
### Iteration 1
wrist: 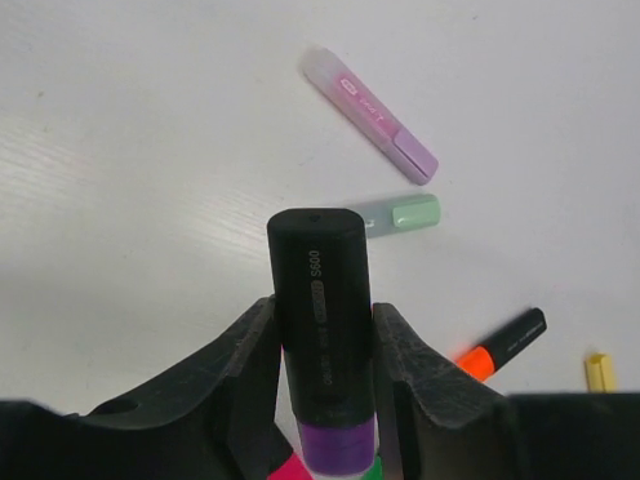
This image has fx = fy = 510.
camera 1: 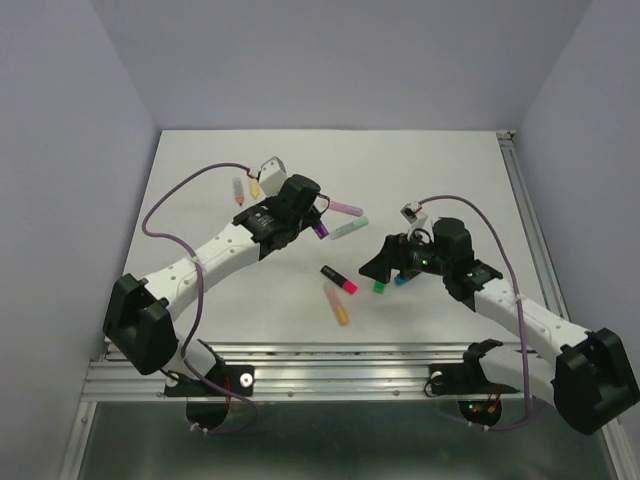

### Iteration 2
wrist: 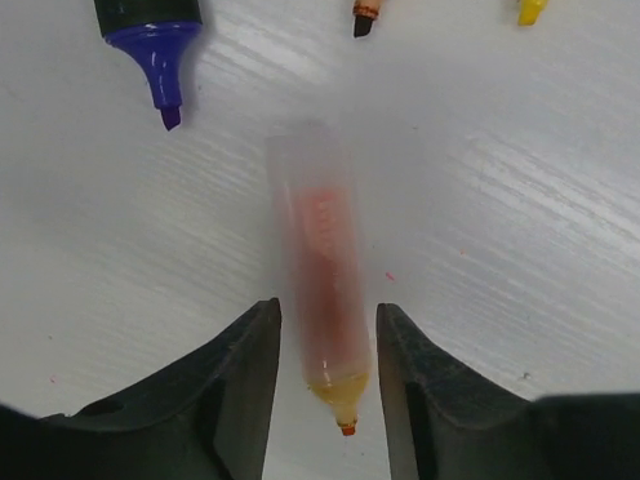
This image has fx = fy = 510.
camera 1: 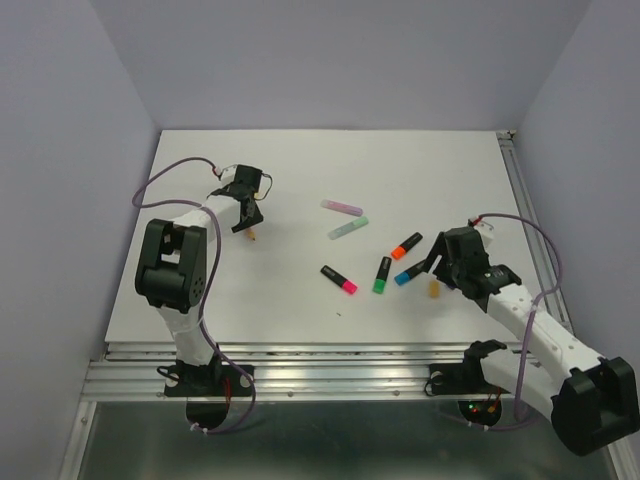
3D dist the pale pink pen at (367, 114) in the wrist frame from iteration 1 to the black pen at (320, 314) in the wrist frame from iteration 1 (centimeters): 23
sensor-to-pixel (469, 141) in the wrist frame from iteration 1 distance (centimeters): 39
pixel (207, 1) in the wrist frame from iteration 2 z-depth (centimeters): 15
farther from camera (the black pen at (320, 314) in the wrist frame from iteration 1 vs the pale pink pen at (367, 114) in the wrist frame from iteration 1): pale pink pen
